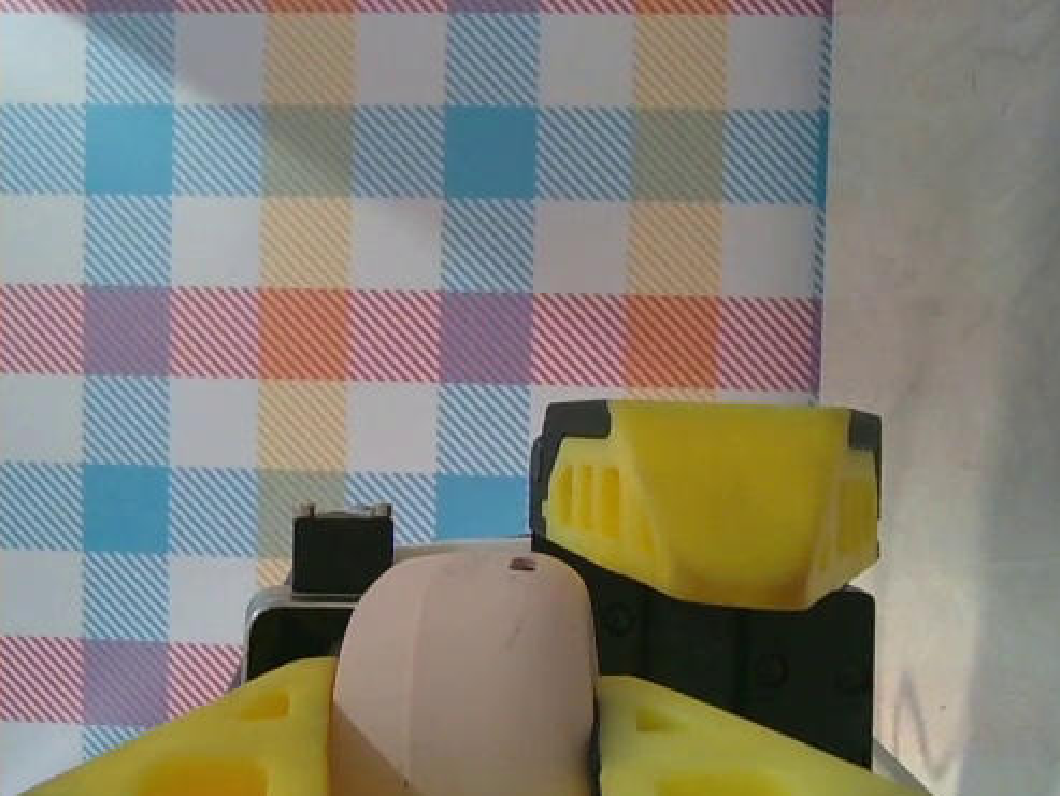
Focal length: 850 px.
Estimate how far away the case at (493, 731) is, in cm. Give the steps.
Actual size: about 2.4 cm
Edges: (330, 731), (592, 731)
Apparent size = 592 - 330 = 262 px
Distance from the camera = focal length * actual size / apparent size = 850 * 2.4 / 262 = 7.8 cm
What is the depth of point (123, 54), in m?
0.818
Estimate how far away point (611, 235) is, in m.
0.797
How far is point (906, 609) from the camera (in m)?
0.569
